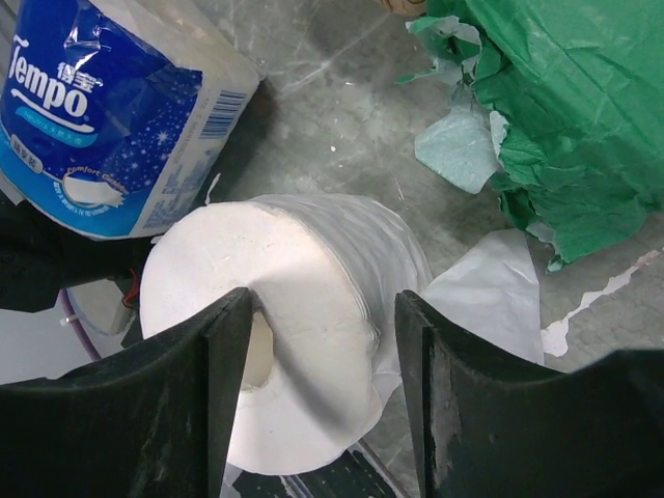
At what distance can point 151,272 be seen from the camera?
17.2cm

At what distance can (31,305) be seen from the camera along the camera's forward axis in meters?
0.236

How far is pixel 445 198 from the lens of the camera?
21.3cm

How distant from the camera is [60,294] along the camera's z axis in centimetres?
36.0

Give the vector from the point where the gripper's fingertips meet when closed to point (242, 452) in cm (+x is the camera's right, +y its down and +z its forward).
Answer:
(-3.6, 6.7, 1.5)

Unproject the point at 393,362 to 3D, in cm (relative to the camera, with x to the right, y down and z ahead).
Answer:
(2.0, 4.3, 15.1)

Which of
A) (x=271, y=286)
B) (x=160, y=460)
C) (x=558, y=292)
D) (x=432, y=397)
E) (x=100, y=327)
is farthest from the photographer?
(x=100, y=327)

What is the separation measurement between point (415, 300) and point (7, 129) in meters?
0.218

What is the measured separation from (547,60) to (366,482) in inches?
10.09

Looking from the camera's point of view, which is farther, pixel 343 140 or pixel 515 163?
pixel 343 140

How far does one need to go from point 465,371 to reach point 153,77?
176mm

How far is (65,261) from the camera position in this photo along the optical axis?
9.61 inches

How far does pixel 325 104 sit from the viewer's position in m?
0.234

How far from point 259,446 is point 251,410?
1.5 cm

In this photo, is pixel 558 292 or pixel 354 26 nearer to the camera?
pixel 558 292

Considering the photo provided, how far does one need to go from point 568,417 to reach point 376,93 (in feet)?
0.661

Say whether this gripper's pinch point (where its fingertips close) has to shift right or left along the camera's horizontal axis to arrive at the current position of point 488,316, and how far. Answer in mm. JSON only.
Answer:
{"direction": "right", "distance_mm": 68}

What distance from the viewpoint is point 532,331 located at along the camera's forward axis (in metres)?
0.195

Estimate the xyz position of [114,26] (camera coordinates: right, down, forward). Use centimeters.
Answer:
(-9.3, -9.1, 16.7)

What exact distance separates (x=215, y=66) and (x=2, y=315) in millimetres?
386

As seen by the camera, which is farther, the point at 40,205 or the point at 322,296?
the point at 40,205

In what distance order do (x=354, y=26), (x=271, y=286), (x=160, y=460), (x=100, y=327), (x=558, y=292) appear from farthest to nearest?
(x=100, y=327) > (x=354, y=26) > (x=558, y=292) > (x=271, y=286) > (x=160, y=460)

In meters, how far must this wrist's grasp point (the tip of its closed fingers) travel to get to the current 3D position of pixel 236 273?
0.036

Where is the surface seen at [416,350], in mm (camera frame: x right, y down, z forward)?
(21, 29, 113)

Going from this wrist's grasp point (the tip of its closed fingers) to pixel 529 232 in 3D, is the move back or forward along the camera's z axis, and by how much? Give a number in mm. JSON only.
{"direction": "forward", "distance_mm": 22}

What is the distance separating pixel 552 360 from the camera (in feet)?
0.664

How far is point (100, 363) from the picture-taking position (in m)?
0.075
